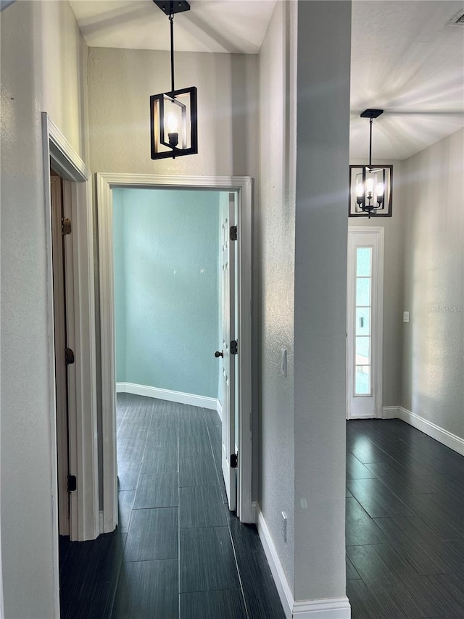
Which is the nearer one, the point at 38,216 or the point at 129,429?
the point at 38,216

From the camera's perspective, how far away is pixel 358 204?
10.8 ft

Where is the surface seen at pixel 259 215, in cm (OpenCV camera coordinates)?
(17, -56, 256)

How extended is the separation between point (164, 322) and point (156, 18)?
3.98 metres

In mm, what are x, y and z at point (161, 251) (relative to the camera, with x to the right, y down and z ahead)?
(-953, -787, 5773)

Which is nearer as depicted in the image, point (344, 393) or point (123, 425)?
point (344, 393)

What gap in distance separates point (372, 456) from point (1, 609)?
128 inches

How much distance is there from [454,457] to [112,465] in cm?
294

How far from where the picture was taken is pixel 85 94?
7.89 feet

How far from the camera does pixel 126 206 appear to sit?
6.18 m

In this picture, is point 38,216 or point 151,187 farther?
point 151,187

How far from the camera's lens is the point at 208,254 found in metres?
5.38

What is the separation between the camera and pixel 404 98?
3.15m

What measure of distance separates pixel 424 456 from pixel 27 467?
3.44 metres

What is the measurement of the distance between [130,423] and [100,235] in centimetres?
275

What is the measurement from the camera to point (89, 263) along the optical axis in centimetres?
244

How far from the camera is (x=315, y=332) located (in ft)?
5.83

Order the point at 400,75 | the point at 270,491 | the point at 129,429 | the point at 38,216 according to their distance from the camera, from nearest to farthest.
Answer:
the point at 38,216 < the point at 270,491 < the point at 400,75 < the point at 129,429

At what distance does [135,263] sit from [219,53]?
389 centimetres

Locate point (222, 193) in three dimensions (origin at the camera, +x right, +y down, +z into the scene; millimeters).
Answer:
(-90, -1150, 4262)

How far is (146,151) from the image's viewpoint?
8.25ft

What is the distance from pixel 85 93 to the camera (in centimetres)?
239

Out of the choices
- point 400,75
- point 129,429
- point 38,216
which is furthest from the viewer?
point 129,429
